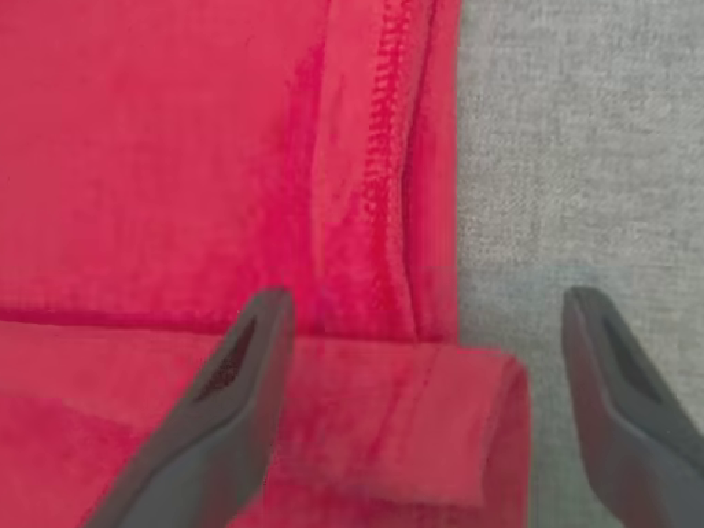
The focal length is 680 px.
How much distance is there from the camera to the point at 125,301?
147 millimetres

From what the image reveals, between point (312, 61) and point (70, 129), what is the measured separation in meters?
0.057

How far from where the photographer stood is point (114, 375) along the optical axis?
5.29 inches

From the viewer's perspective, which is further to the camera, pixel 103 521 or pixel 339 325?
pixel 339 325

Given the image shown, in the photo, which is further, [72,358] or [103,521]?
[72,358]

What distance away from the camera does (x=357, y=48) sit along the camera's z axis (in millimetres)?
126

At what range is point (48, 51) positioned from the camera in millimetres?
158

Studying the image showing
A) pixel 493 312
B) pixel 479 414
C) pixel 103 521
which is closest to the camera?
pixel 103 521

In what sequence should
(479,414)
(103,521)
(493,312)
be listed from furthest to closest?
1. (493,312)
2. (479,414)
3. (103,521)

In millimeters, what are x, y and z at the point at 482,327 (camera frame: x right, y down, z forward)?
(25, 12, 126)

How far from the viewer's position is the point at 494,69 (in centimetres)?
13.1

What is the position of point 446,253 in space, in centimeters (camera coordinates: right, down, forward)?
(1.8, -0.2, 12.6)

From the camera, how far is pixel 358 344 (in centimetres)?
12.0

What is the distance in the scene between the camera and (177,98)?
5.83 inches

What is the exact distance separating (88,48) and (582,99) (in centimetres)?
10.8

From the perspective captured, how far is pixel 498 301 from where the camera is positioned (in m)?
0.126

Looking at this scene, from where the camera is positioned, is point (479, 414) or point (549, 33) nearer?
point (479, 414)

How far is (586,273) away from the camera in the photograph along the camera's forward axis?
0.403ft

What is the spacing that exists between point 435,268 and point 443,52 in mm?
42

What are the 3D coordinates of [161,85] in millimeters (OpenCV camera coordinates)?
(-41, -39, 149)

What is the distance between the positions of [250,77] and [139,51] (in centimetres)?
2.8

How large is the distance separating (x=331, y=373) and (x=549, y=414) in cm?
4.1
